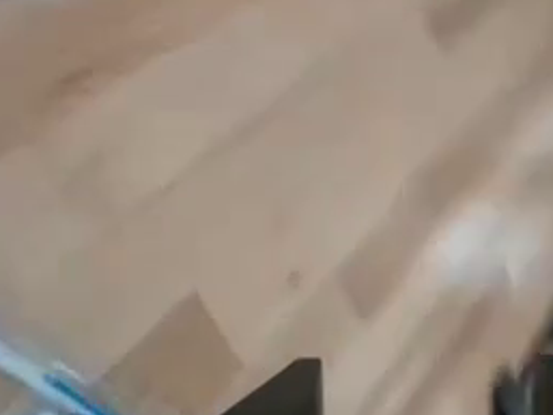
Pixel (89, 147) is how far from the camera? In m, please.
0.280
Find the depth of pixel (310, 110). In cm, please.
35.8
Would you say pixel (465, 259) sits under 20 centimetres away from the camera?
No
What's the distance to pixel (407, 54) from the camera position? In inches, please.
16.2
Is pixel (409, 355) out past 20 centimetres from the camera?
Yes
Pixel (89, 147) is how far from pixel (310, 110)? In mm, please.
121
